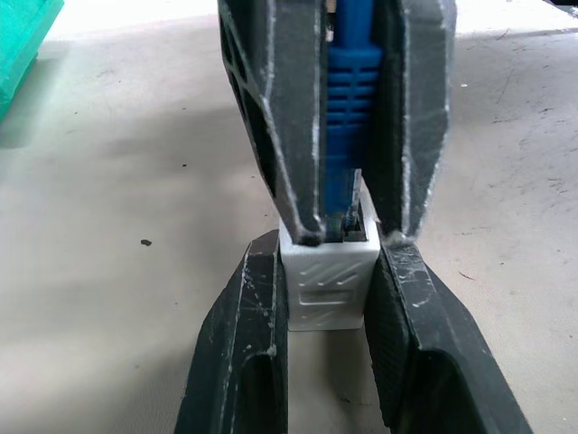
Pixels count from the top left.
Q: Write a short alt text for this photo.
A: Black gripper jaws hold a blue part at the opening of a white piece that is held between another pair of black jaws.
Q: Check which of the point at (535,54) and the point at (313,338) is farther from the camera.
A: point at (535,54)
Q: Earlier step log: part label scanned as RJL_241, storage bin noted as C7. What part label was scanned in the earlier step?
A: The part label scanned was RJL_241.
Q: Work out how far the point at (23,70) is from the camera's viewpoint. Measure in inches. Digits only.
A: 6.0
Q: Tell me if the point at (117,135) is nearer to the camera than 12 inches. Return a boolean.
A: true
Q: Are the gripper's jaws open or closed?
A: Closed around a blue part
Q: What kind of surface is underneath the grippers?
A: It is a pale grey surface with small dark specks and scratches.
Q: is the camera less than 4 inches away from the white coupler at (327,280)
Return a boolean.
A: true
